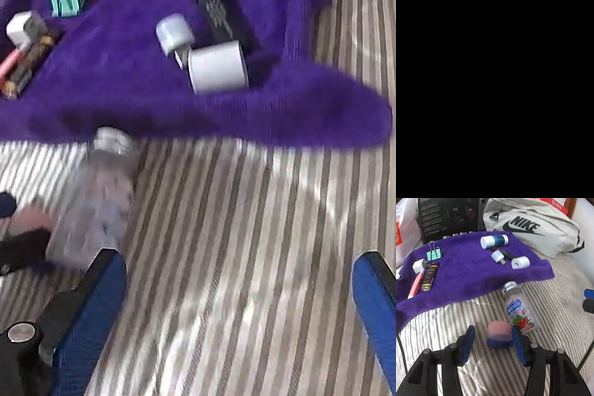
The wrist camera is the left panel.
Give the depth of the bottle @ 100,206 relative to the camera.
About 20.4 centimetres
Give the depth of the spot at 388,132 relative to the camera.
About 18.8 centimetres
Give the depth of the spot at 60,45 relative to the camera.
About 32.8 centimetres
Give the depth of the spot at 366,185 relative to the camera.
About 18.6 centimetres
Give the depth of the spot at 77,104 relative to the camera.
About 23.0 centimetres
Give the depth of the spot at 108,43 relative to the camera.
About 30.3 centimetres
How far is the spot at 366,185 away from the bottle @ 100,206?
About 14.1 centimetres
